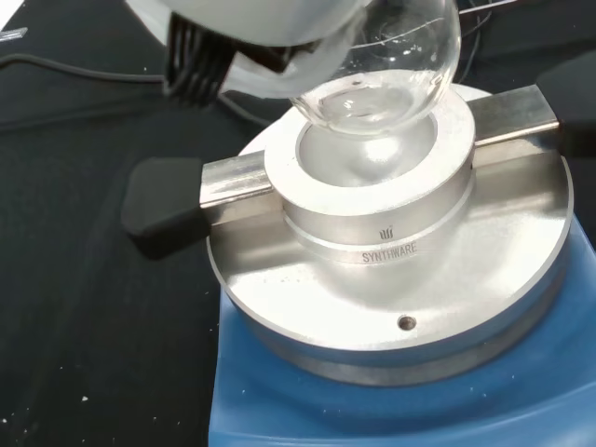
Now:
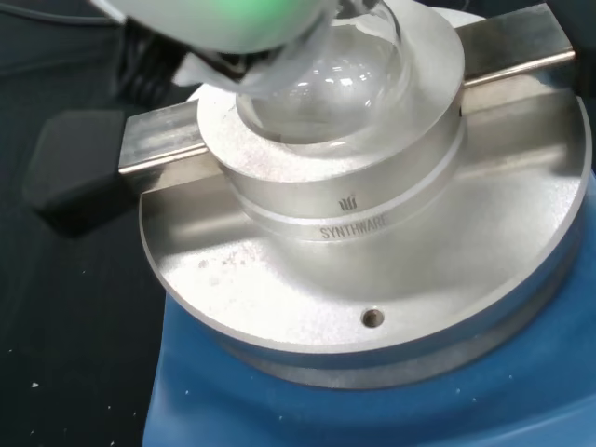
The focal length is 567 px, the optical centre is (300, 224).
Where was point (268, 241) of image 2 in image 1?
[318, 264]
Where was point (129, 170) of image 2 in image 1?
[209, 205]
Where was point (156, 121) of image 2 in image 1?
[228, 167]
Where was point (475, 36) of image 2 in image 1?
[482, 108]
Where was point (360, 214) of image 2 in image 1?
[395, 242]
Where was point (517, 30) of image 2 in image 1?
[514, 104]
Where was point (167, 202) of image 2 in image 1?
[231, 233]
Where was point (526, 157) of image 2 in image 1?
[523, 202]
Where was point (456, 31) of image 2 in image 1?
[467, 104]
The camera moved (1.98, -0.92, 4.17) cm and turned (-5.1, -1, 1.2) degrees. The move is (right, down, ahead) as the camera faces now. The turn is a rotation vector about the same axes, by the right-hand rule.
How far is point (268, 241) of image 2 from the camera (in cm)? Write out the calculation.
Same point in image 1: (318, 264)
Lens distortion: small
With the camera's turn undone = (318, 264) rotated by (5.1, 1, -1.2) degrees = (328, 213)
Parallax in x = 328 − 268 = 60 px
Pixels from centre = 328 − 300 = 28 px
Depth = (focal length × move right − pixels from centre × move ahead) / parallax = (567 × 1.98 − 28 × 4.17) / 60 = (1122.66 − 116.76) / 60 = 1005.9 / 60 = 16.8 cm
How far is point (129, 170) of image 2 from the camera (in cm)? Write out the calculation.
Same point in image 1: (209, 205)
Lens distortion: small
With the camera's turn undone = (209, 205) rotated by (5.1, 1, -1.2) degrees = (218, 156)
Parallax in x = 218 − 129 = 89 px
Pixels from centre = 218 − 300 = -82 px
Depth = (focal length × move right − pixels from centre × move ahead) / parallax = (567 × 1.98 − (-82) × 4.17) / 89 = (1122.66 − (-341.94)) / 89 = 1464.6 / 89 = 16.5 cm
